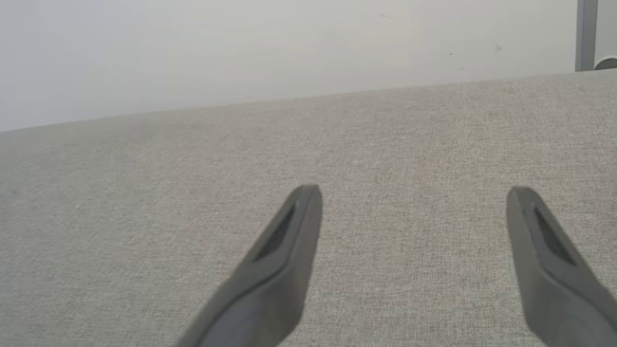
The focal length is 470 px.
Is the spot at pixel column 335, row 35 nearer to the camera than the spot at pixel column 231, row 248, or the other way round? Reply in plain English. The nearer one is the spot at pixel column 231, row 248.
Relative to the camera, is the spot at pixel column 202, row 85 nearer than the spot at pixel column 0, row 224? no
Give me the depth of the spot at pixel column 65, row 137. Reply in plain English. Estimated at 55.7 cm.
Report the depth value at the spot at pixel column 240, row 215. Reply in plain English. Roughly 33.1 cm from the viewpoint.
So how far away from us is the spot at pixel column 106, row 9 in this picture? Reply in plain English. Roughly 71.2 cm from the viewpoint.
